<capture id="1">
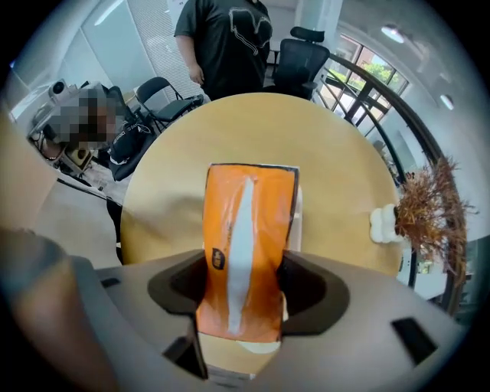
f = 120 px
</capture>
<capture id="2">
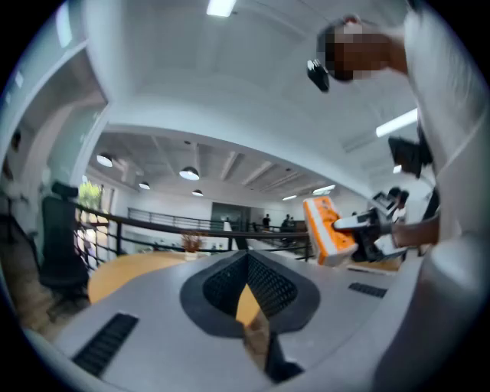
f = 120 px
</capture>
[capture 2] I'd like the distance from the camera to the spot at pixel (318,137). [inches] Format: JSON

{"value_in": 76.0}

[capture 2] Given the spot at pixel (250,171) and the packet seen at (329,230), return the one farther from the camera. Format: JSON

{"value": "spot at pixel (250,171)"}

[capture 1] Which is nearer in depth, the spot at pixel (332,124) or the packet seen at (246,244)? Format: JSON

{"value": "packet seen at (246,244)"}

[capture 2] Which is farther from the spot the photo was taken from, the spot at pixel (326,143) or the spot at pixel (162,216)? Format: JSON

{"value": "spot at pixel (162,216)"}

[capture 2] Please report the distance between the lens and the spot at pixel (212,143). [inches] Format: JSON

{"value_in": 50.6}

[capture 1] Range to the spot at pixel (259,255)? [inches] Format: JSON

{"value_in": 2.9}

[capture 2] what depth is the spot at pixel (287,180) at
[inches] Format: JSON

{"value_in": 188.4}

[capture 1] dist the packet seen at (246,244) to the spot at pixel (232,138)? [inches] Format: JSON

{"value_in": 12.2}

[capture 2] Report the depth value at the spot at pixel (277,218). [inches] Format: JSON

{"value_in": 245.0}

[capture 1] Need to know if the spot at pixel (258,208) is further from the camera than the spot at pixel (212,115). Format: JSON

{"value": false}

